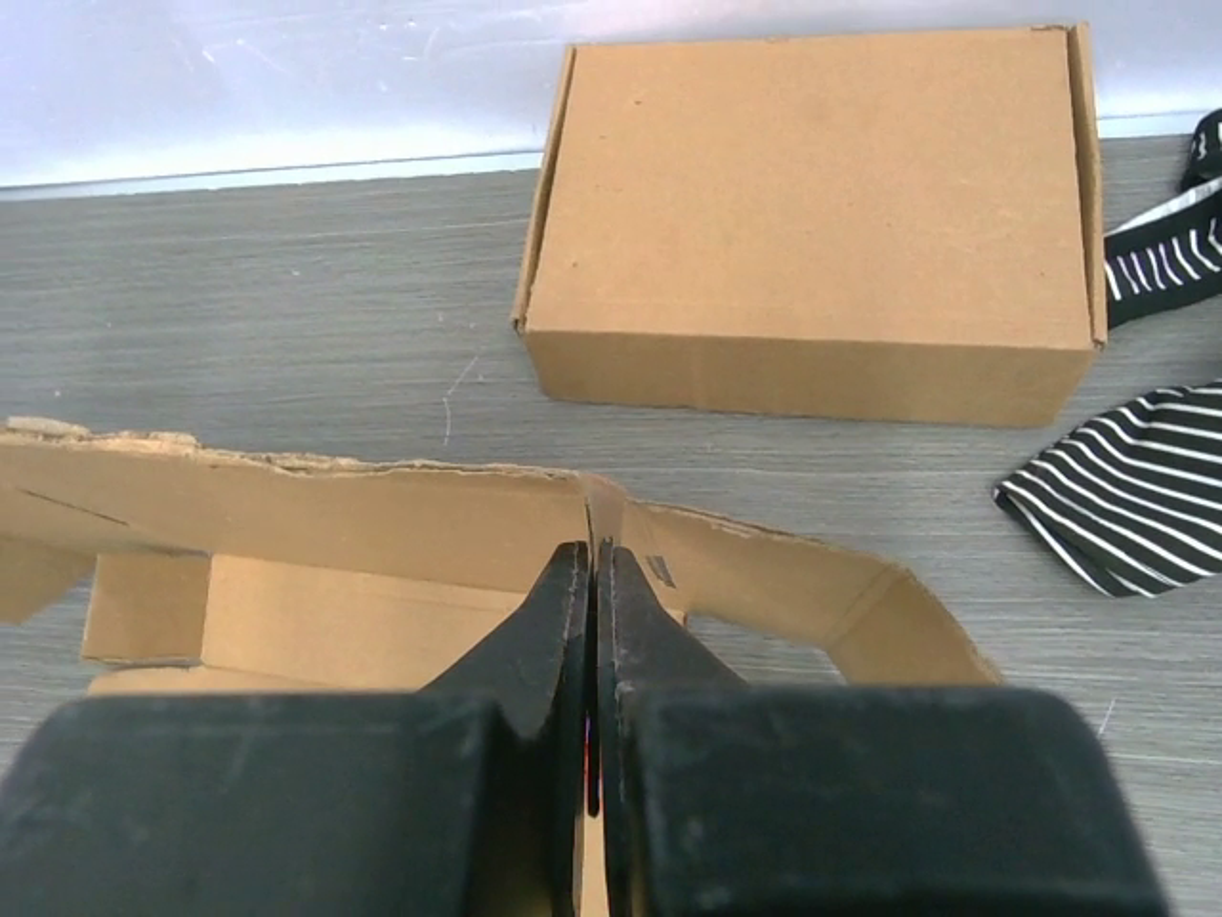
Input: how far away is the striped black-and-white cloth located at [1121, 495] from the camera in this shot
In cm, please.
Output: 33.5 cm.
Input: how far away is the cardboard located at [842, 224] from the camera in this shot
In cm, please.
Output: 35.3 cm.
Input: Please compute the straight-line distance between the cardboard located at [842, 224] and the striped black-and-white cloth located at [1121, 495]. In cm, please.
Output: 17.7 cm.
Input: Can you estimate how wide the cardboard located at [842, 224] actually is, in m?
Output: 0.264 m.
